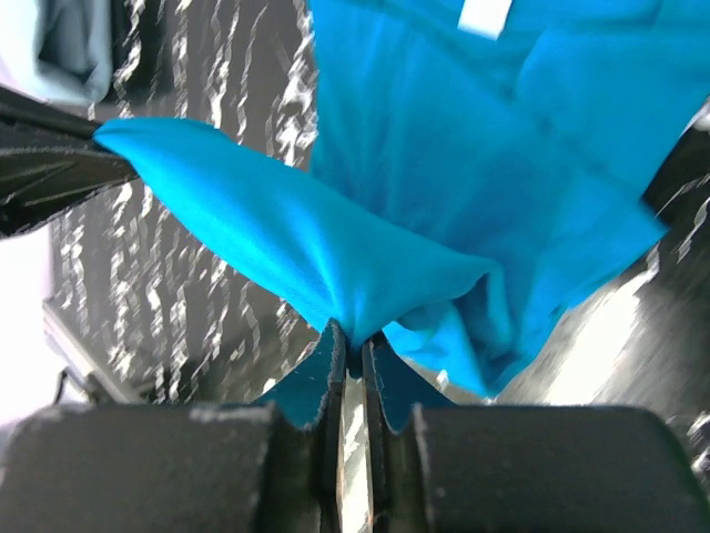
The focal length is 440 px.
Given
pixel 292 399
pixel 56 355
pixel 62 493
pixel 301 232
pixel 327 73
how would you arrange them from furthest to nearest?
pixel 56 355
pixel 327 73
pixel 301 232
pixel 292 399
pixel 62 493

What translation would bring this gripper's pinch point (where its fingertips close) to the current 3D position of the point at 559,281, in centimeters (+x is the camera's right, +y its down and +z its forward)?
(10.9, -1.4, 8.2)

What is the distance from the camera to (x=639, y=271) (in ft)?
0.71

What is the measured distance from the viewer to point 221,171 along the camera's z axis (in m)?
0.17

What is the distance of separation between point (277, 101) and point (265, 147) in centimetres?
3.9

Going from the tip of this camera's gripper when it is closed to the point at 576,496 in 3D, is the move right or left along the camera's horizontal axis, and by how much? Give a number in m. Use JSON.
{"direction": "right", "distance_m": 0.017}

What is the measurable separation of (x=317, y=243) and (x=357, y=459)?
280mm

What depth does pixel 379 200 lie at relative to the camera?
29.0 cm

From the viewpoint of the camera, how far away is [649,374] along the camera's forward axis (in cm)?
22.3

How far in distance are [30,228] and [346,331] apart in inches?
7.47

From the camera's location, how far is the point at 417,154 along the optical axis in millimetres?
268

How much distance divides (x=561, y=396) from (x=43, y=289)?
34.10 inches

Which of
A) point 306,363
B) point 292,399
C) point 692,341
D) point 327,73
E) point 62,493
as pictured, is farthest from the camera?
point 327,73

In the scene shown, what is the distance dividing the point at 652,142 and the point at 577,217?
0.151ft

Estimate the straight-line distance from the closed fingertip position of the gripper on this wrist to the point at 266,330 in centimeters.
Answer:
27.6

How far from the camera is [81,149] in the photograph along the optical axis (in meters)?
0.20

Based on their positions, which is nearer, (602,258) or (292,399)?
(292,399)

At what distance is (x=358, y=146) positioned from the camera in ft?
0.96

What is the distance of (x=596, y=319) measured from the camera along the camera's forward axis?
23.4 centimetres

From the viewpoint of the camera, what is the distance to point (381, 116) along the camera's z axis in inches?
10.91

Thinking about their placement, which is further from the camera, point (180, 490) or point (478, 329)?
point (478, 329)

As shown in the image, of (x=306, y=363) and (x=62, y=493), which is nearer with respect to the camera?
(x=62, y=493)

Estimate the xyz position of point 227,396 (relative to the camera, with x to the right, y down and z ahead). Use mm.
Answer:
(-143, 137, 472)

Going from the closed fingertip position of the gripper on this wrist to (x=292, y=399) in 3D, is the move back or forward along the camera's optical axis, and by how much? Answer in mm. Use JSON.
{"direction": "back", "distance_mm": 68}

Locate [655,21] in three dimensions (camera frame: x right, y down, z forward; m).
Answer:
(0.131, -0.111, 0.191)

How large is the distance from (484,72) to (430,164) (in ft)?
0.19

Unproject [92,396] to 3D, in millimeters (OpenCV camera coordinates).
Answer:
(-428, 201, 689)
